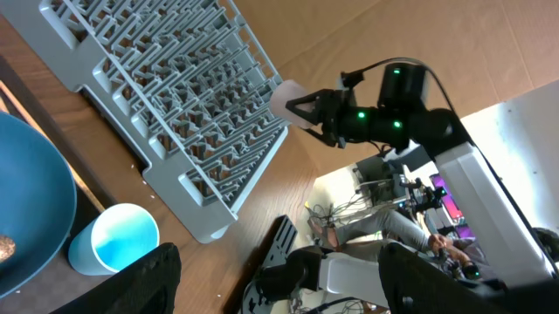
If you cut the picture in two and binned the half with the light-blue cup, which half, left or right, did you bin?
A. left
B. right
A
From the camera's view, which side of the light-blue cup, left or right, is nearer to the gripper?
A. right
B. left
A
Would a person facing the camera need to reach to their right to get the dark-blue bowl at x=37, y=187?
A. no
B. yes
B
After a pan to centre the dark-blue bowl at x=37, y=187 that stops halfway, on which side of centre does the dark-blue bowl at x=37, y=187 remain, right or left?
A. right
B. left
B
